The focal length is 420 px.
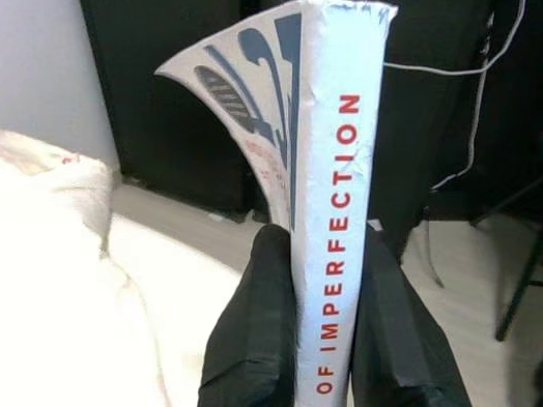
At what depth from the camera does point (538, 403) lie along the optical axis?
85.1 cm

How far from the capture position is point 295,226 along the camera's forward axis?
0.071 meters

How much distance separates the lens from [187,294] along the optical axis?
557mm

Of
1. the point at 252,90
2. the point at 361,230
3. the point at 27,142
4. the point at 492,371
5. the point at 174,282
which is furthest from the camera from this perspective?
the point at 492,371

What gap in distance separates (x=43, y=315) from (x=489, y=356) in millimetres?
979

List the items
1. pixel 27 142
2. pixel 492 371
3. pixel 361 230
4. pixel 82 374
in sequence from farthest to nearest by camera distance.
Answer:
pixel 492 371 > pixel 27 142 > pixel 82 374 > pixel 361 230

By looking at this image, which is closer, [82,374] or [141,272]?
[82,374]

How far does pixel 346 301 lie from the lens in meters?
0.074

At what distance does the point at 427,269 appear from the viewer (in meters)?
1.209

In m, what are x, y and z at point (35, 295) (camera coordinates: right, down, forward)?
(-0.247, 0.096, 0.447)

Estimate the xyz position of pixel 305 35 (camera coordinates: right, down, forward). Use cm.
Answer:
(0.5, -2.4, 6.0)

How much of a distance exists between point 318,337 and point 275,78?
0.050 meters

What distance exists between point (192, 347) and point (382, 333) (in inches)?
17.44

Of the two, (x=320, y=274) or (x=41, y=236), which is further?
(x=41, y=236)

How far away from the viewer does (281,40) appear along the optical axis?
7.3cm

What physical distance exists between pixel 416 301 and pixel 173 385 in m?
0.422

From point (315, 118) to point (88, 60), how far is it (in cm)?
124.8

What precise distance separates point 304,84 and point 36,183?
1.964ft

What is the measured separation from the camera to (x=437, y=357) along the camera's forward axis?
6.3cm

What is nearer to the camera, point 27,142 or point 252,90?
point 252,90

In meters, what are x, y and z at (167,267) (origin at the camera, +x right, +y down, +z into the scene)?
(-0.145, 0.089, 0.591)

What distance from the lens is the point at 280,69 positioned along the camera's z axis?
2.99 inches

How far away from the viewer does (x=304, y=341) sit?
0.076 meters
